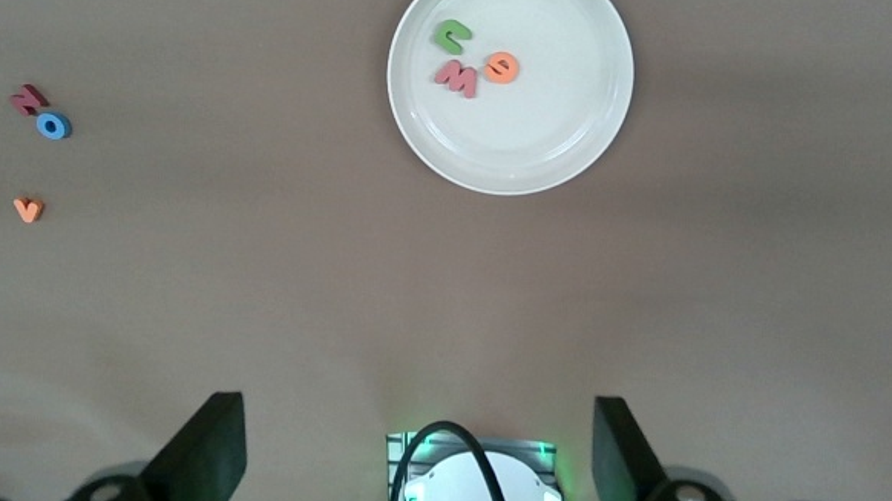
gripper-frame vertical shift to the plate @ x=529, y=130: Up 2.9 in.
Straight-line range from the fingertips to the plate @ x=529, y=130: 14.8 in.
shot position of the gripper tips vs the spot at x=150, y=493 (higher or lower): Higher.
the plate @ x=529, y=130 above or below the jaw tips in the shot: Above.
